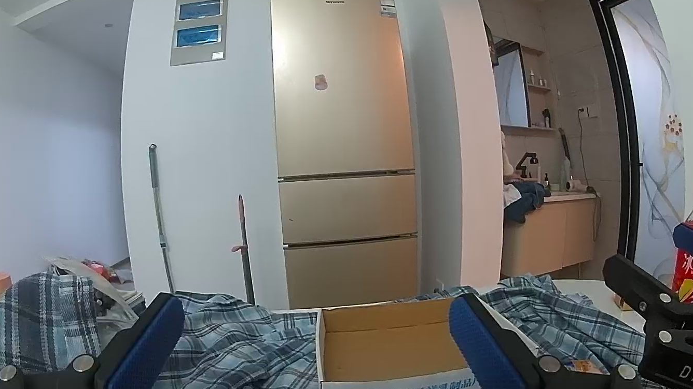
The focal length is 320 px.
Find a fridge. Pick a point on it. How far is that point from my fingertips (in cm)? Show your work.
Where the fingertips would meet: pixel (316, 285), depth ~ 13.1 cm
Fridge: pixel (342, 106), depth ~ 115.5 cm
Ahead = object depth - fingertip depth = 115.5 - 13.1 = 102.4 cm
Right of the fingertips ~ 9.3 cm
Down from the fingertips ~ -39.3 cm
Distance = sqrt(ahead**2 + right**2 + down**2) = sqrt(102.4**2 + 9.3**2 + (-39.3)**2) = 110.1 cm
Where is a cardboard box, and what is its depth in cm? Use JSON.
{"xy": [376, 351], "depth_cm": 37.9}
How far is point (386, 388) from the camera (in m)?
0.26
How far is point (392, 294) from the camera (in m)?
1.22
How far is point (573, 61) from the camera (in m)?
1.53
